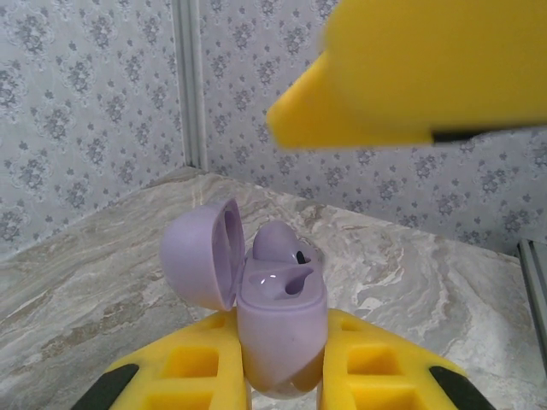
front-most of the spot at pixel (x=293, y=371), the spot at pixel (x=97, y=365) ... spot at pixel (x=293, y=371)
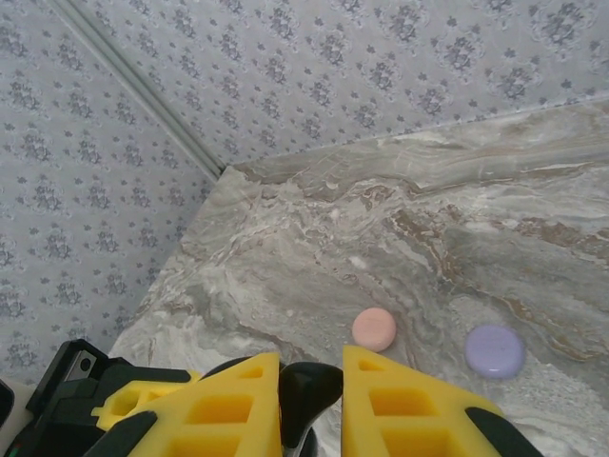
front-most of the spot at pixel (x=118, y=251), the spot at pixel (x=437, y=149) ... spot at pixel (x=437, y=149)
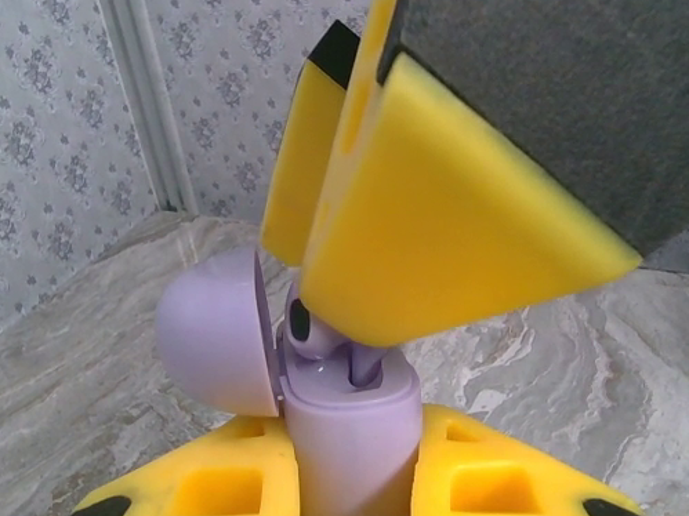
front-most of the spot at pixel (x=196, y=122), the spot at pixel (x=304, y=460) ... spot at pixel (x=304, y=460)
